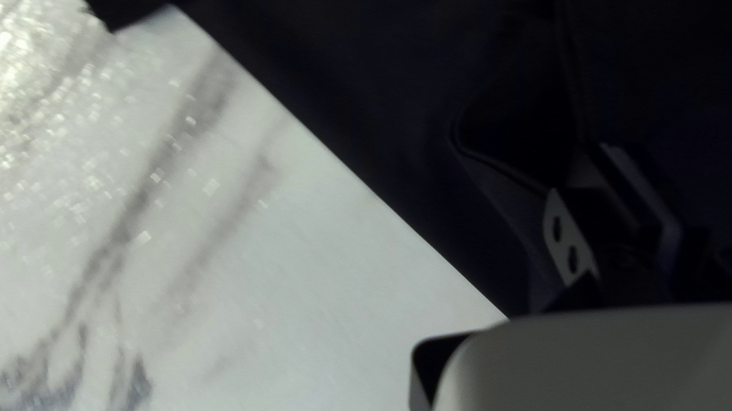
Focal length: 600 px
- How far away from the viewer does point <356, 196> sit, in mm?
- about 264 millimetres
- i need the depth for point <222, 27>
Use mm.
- about 220 millimetres
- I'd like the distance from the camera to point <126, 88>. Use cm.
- about 23 centimetres
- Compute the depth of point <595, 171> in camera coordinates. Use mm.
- about 140 millimetres
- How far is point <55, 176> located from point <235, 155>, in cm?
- about 7 centimetres
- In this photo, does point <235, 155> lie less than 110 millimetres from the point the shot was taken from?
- no
